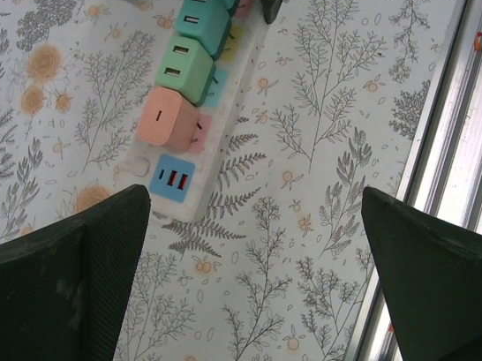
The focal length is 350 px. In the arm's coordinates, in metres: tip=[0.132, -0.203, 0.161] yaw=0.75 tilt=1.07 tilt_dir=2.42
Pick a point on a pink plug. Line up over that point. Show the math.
Pink plug: pixel (164, 116)
Spot straight below the gripper: (290, 205)
Error right in the image ≈ -0.084 m
Error up in the image ≈ 0.063 m
Image right, in the arm's axes = (cos(yaw), sin(yaw)) = (cos(0.75), sin(0.75)) = (0.732, 0.682)
Image up, in the arm's axes = (-sin(yaw), cos(yaw)) = (-0.682, 0.732)
Move = error right × image right + error up × image up = -0.084 × (0.732, 0.682) + 0.063 × (-0.682, 0.732) = (-0.104, -0.011) m
Target = tip + move = (0.132, -0.203) + (-0.104, -0.011) = (0.028, -0.214) m
Distance to move = √((-0.104)² + (-0.011)²) = 0.105 m
Lined up to begin with (within 0.02 m)? 0.105 ≥ 0.02, so no
